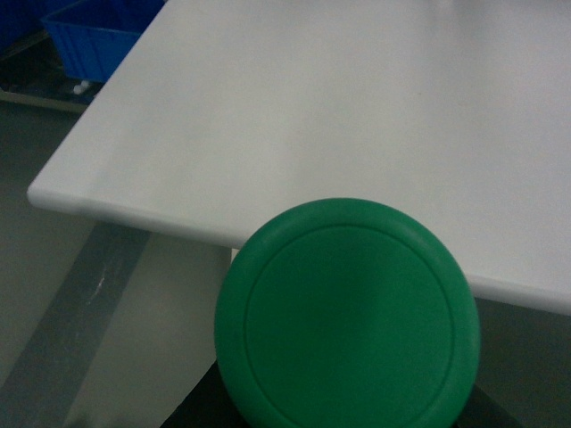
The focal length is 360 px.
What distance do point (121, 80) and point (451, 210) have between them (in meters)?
0.34

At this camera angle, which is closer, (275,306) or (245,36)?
(275,306)

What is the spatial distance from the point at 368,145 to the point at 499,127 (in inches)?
5.28

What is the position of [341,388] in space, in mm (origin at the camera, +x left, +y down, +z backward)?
(-8, 29, -61)

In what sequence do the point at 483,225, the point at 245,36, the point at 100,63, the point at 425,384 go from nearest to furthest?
the point at 425,384 → the point at 483,225 → the point at 245,36 → the point at 100,63

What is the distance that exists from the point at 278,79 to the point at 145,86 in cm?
13.6

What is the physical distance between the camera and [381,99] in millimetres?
361

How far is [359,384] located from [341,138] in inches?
11.42

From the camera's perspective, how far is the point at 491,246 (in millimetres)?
269

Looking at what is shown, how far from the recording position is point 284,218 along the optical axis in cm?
6.7

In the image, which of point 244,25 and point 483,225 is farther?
point 244,25

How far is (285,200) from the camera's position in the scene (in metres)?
0.29

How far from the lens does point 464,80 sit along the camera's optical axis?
14.98 inches

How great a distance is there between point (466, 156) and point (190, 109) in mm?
261

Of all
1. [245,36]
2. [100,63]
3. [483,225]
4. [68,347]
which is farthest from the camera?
[100,63]

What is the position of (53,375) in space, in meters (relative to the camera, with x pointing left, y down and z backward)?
(0.584, 0.375, -0.871)

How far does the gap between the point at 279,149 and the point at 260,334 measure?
0.27 m

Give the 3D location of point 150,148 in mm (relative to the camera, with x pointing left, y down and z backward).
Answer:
(126, -66, -316)

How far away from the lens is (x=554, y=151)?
12.91 inches

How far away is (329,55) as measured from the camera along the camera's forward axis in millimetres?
400

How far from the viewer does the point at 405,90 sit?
14.57 inches

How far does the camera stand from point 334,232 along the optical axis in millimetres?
65

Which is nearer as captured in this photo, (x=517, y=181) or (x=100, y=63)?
(x=517, y=181)
